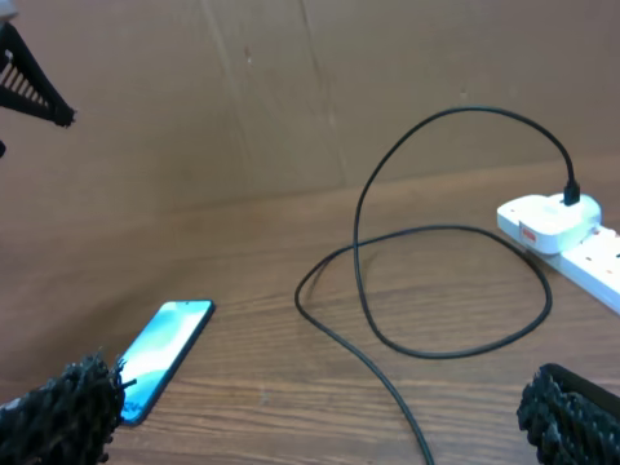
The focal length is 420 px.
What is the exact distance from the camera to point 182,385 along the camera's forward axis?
1.356 ft

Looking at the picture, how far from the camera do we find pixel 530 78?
532mm

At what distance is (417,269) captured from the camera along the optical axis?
45.9 cm

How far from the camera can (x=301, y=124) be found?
64.9 centimetres

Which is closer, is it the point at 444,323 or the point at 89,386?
the point at 89,386

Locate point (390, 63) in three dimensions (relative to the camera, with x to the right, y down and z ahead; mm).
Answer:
(111, -232, 569)

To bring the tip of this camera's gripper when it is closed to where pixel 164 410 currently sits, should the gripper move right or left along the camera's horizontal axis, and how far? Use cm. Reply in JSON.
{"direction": "left", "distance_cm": 13.9}

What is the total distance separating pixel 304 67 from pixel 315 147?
12.1 centimetres

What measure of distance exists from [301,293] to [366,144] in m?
0.276

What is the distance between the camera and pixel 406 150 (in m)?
0.628

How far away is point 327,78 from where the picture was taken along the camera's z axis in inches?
23.62

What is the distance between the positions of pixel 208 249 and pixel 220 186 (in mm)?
156

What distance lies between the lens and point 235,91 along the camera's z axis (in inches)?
25.46

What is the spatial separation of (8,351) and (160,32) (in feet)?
1.584

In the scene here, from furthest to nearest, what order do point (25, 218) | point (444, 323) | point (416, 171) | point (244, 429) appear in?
point (25, 218) > point (416, 171) > point (444, 323) > point (244, 429)

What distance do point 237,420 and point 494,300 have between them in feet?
0.843

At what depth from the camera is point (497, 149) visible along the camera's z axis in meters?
0.592

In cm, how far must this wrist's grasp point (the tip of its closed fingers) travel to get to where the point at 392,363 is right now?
28.7

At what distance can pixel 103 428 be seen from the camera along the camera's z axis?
0.295 feet

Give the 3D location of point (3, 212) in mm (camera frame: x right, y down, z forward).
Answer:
(-655, -43, 925)

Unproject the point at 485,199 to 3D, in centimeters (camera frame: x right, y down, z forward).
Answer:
(23.0, -4.3, 53.7)

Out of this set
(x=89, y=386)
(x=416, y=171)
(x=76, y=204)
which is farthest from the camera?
(x=76, y=204)

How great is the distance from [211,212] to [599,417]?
71.8cm

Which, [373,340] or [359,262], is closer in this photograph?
[373,340]

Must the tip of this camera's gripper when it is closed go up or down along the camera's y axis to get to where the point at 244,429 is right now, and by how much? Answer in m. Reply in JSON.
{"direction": "down", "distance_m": 0.129}

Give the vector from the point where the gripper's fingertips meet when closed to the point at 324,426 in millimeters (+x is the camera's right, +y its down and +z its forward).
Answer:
(7, 119, 235)

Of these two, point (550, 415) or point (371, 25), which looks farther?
point (371, 25)
